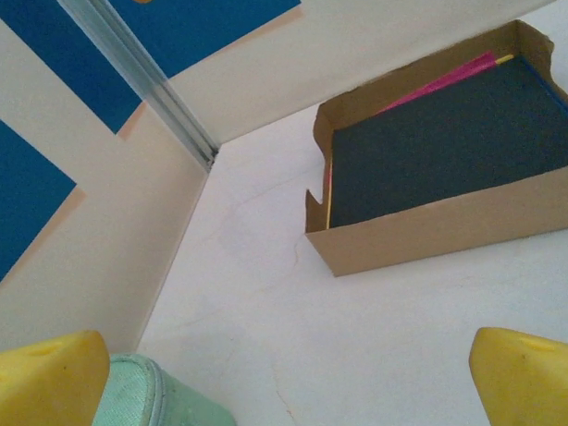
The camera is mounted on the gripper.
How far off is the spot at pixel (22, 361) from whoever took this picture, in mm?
That's 74 millimeters.
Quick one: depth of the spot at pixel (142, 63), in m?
0.579 meters from the camera.
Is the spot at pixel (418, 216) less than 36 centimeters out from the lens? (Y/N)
Y
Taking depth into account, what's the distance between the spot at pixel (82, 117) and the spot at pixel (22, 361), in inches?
About 19.1 inches, straight-line.
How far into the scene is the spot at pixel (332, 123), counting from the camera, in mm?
432 millimeters or so.
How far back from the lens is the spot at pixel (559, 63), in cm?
It's 35.3 centimeters away.
